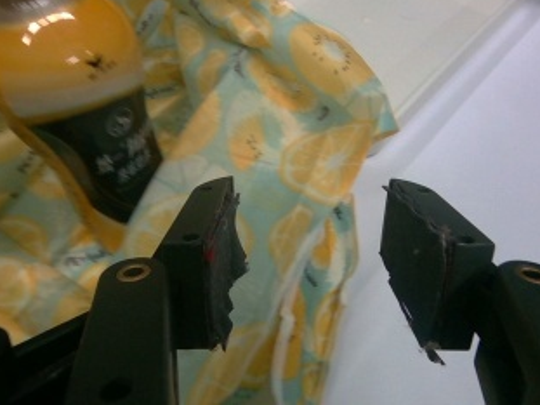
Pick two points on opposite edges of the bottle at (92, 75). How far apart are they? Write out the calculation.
Actual size ≈ 5.5 cm
Endpoints: (21, 138), (135, 39)
Size in pixels = √((135 - 21)² + (138 - 39)²) = 151 px
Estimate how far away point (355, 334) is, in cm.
19.9
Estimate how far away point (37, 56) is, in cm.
11.5
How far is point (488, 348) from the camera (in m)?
0.070
